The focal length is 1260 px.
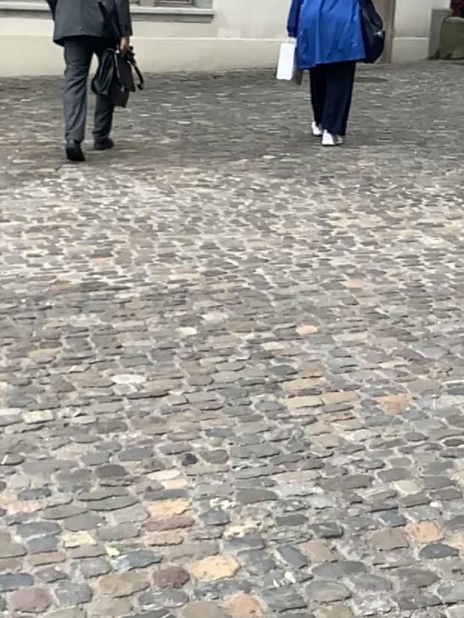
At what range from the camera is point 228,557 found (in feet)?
9.68

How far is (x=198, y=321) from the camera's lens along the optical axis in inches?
190

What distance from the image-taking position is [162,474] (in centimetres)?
341

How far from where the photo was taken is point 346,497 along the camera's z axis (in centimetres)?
327

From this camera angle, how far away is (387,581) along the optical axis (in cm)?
285

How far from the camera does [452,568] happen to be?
9.54 feet
